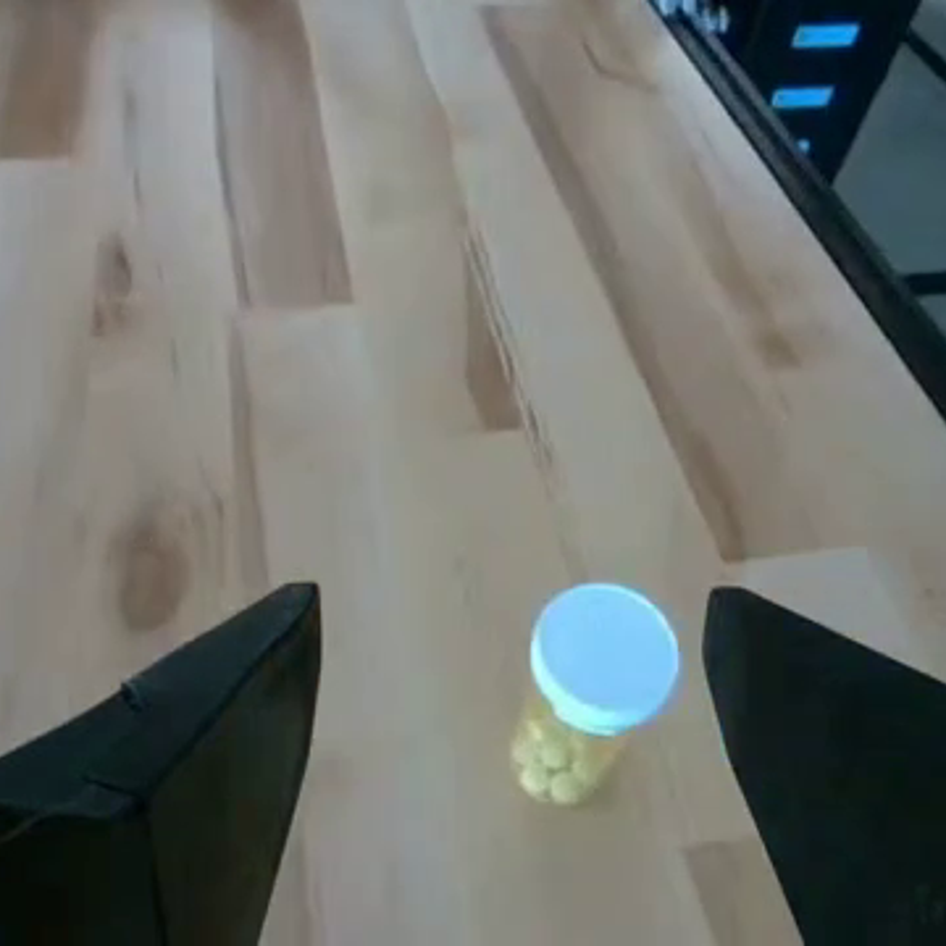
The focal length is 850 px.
To aim at the white cap seen at x=600, y=689, must I shift up or down in what my camera sees? Answer in a sentence.
In image space, the end effector points at the white cap seen at x=600, y=689 after moving down.
Camera-to-white cap seen at x=600, y=689 range? Answer in a sentence.
In camera coordinates, the white cap seen at x=600, y=689 has a depth of 150mm.
